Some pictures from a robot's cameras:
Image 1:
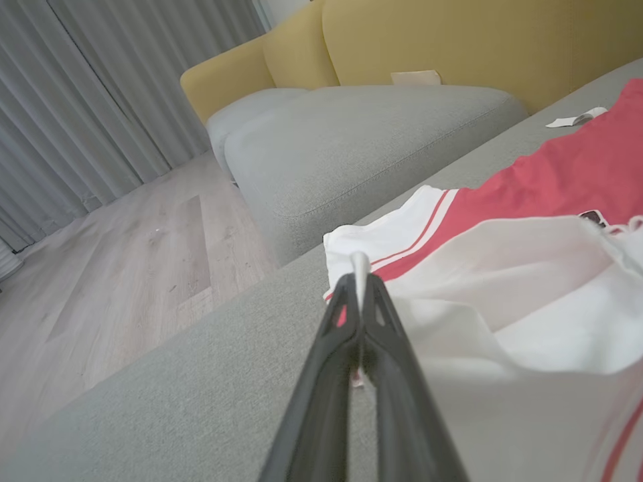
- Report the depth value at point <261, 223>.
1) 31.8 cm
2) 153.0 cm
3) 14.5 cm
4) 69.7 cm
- 4
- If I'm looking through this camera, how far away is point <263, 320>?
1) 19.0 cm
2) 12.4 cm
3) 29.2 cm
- 3
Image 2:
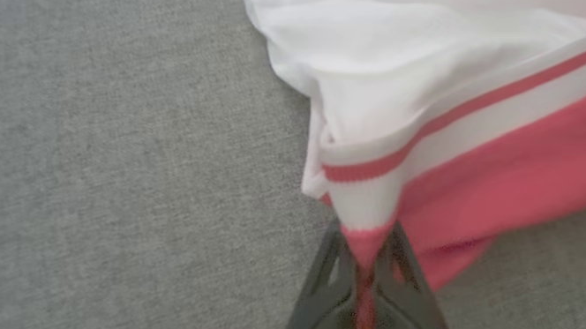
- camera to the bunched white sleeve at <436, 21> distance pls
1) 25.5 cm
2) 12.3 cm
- 2
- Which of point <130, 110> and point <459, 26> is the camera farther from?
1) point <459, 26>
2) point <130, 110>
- 2
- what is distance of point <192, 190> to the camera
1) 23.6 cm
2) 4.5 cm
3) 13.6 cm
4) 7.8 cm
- 3
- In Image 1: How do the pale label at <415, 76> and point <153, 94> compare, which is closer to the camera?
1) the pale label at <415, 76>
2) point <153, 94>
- 1
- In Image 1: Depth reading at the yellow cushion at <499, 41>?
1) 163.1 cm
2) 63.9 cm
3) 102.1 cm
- 2
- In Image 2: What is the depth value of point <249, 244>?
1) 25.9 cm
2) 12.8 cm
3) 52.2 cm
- 2
